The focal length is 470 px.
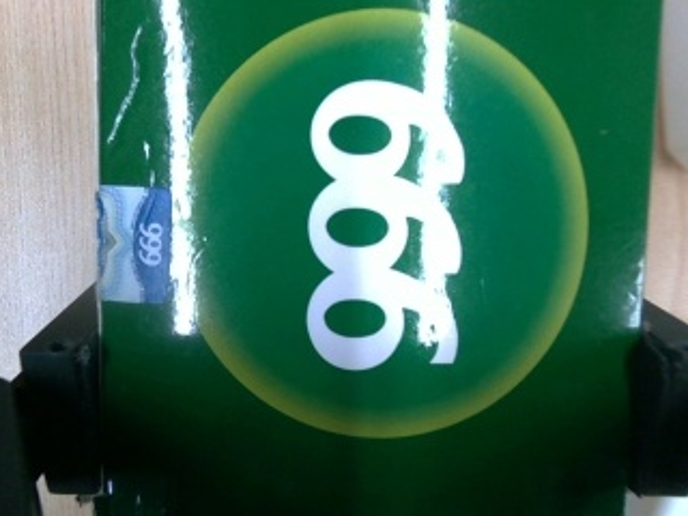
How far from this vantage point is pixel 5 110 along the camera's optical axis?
0.441 feet

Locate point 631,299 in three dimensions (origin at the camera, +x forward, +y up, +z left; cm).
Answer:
(6.2, -0.5, -3.6)

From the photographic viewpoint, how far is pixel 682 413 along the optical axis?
6.3 centimetres

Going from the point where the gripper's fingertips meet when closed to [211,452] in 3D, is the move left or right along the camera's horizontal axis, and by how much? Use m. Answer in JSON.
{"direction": "left", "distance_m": 0.017}

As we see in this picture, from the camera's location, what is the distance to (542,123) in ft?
0.189

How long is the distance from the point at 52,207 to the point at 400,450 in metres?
0.132

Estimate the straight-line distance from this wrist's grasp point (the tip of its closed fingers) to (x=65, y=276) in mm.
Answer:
92

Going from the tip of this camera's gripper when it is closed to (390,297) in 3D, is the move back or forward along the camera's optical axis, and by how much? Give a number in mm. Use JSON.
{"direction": "back", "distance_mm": 56}

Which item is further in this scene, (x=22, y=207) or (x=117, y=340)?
(x=22, y=207)

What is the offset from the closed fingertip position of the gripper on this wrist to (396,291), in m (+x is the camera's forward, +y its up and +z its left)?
(-0.056, 0.002, -0.006)

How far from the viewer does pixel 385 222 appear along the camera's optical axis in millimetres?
56

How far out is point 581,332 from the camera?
0.201ft

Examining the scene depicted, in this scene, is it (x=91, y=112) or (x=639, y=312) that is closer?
(x=639, y=312)

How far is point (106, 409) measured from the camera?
0.058 meters

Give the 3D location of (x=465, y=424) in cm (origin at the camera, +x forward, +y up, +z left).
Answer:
(6.0, -2.1, -1.5)

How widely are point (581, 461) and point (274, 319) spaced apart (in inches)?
1.77

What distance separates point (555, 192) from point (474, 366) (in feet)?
0.077

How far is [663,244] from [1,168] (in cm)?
21.9

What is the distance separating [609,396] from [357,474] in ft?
0.113

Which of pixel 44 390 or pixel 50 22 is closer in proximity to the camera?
pixel 44 390

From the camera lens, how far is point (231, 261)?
55 millimetres

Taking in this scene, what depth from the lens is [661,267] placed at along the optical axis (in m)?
0.169

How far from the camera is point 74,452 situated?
0.059 meters

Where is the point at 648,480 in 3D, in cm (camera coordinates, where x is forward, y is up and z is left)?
(6.5, -3.0, -4.0)

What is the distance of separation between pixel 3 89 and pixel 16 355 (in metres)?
0.083
